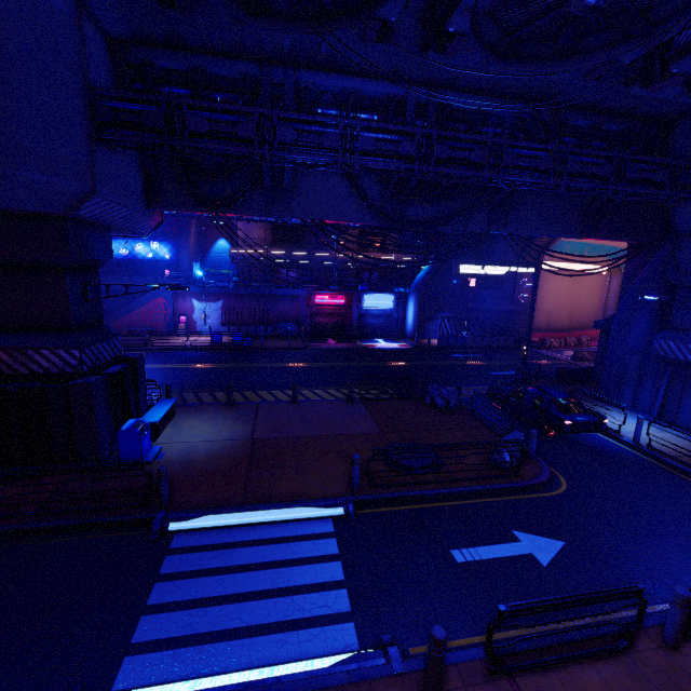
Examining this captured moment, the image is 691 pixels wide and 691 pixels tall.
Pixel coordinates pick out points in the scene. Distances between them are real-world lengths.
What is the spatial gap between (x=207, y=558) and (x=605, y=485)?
463 inches

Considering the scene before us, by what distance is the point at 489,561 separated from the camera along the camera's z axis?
7777 mm

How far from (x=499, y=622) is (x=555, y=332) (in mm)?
37256

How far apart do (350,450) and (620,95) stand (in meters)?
15.9

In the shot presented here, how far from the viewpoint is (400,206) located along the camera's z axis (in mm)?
15125

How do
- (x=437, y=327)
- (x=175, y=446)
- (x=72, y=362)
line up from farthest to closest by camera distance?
1. (x=437, y=327)
2. (x=175, y=446)
3. (x=72, y=362)

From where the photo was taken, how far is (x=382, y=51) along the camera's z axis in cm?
1040

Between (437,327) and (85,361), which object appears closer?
(85,361)

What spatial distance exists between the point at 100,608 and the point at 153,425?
22.6 feet

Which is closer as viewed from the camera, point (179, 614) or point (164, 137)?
point (179, 614)

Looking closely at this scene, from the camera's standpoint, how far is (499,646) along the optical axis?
17.3 ft

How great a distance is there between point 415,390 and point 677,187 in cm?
1386

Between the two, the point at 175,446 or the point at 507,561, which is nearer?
the point at 507,561

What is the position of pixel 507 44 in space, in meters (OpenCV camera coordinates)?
(3.96, -7.34, 8.43)

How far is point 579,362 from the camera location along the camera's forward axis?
2838cm

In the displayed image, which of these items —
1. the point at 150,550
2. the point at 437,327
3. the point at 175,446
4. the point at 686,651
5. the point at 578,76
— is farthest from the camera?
the point at 437,327

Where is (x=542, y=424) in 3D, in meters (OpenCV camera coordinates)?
(7.90, 3.18, 13.86)

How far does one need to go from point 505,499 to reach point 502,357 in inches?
841

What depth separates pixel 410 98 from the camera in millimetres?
12086

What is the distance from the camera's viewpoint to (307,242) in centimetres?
3950

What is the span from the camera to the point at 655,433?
47.8ft

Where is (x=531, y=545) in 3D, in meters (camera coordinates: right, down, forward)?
(4.48, 4.81, 8.30)

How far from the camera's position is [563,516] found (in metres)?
9.40
